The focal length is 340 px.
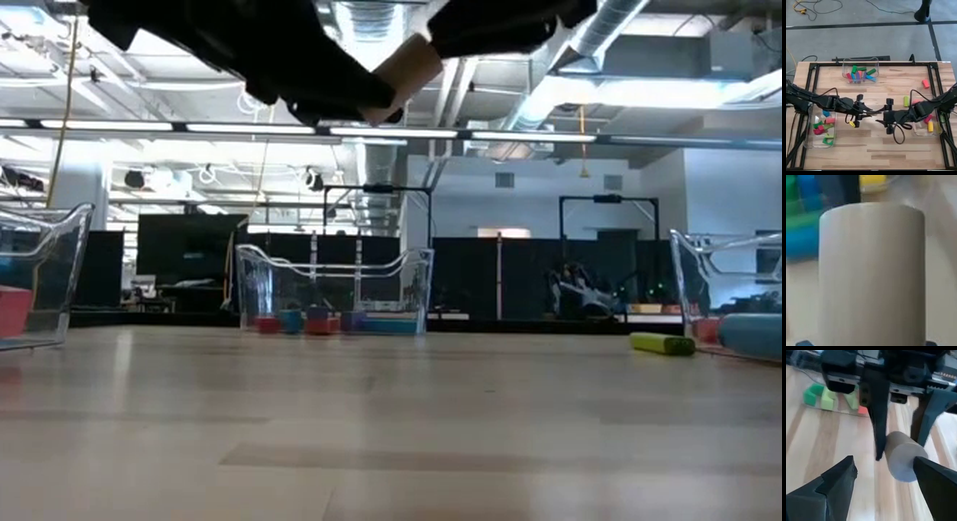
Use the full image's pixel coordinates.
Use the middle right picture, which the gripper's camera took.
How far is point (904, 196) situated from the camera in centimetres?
49.1

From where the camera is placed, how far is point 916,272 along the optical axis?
9.2cm

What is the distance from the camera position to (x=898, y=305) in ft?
0.284

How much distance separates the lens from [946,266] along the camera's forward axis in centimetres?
38.1

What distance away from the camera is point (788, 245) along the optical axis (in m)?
0.388

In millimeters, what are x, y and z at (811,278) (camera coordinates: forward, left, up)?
(379, 68, -20)

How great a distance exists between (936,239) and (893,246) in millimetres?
336

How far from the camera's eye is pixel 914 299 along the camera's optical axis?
0.090 m

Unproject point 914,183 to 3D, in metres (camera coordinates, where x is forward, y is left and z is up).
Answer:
(0.516, -0.060, 0.108)

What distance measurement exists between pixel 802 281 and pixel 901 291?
300 millimetres

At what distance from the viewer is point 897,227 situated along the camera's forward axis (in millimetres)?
90

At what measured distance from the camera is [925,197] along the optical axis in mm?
487

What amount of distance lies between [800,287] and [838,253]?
0.289m

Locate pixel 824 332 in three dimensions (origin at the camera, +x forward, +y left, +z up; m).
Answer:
(0.089, 0.013, -0.019)

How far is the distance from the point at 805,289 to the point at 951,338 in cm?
15.9

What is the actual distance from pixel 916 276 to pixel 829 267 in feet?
0.076

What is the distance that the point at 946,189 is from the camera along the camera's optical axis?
19.64 inches
